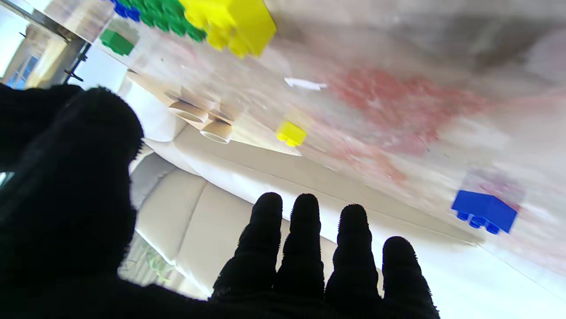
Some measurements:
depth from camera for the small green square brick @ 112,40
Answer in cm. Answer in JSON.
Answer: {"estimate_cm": 32.6}
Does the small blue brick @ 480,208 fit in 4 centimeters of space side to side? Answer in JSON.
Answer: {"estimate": true}
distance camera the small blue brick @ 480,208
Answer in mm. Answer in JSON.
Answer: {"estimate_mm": 190}
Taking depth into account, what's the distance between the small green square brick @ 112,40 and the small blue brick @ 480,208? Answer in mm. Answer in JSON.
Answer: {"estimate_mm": 461}
